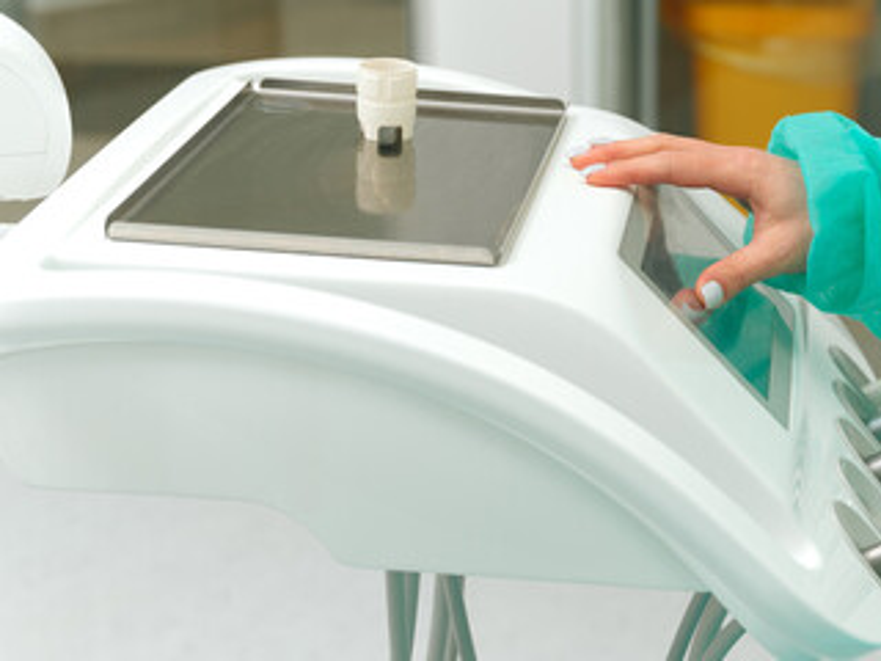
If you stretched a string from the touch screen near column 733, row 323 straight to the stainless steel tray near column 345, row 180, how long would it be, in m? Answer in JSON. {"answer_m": 0.258}
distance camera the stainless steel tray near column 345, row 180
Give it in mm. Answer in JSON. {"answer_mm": 1526}
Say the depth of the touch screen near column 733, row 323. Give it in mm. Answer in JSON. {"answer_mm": 1615}
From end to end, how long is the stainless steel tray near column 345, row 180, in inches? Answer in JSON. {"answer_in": 10.0}
